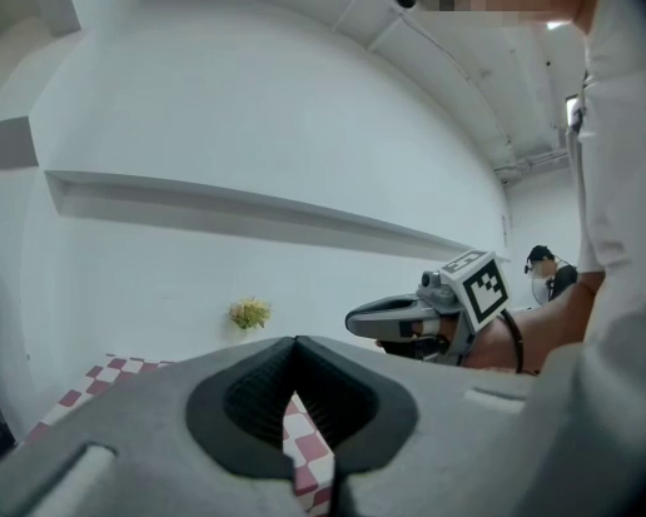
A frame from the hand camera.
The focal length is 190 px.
Is the surface at 364,162 or the surface at 293,199 the nearer one? the surface at 293,199
If I'm looking through this camera, how far away is the surface at 203,197? approx. 675 millimeters
Based on this photo, what's the distance between the surface at 293,199 and the surface at 364,162? approx. 496 millimeters
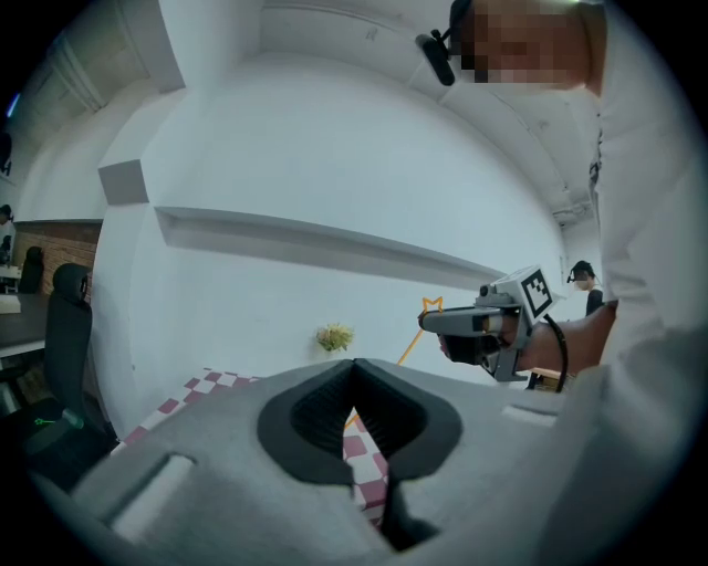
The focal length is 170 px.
Is the surface at 341,355 or the surface at 308,218 the nearer one? the surface at 308,218
If I'm looking through this camera, how far away is the surface at 471,367? approx. 1071 millimeters
Based on this photo, what's the distance between the surface at 471,367 and the surface at 263,369? approx. 1439 millimeters
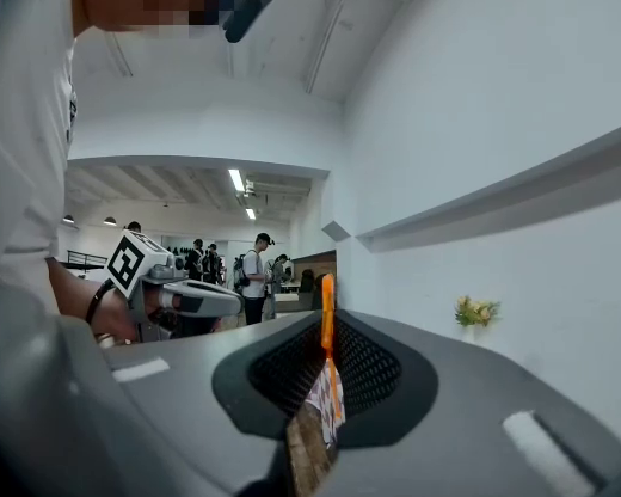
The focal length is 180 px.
Is the surface at 250,165 or the surface at 395,63 the nearer one? the surface at 395,63
If I'm looking through this camera, how far away is the surface at 338,231? approx. 1620 millimeters
Based on this photo, what's the distance between the surface at 349,147 and the surface at 192,126? approx. 1591 millimeters
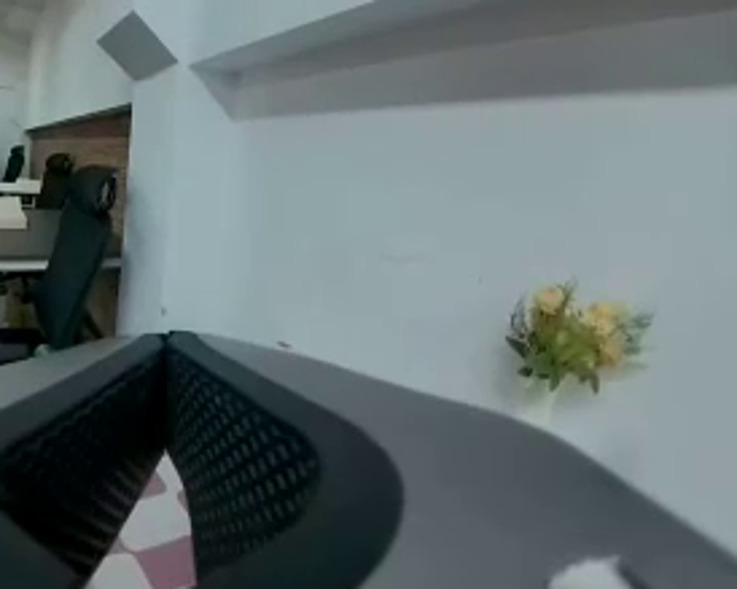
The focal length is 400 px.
If I'm looking through this camera, how far away is the surface at 342,22? approx. 656 millimeters
Based on this photo, what's the distance between the surface at 84,294 and the surface at 329,168? approx. 834 millimeters
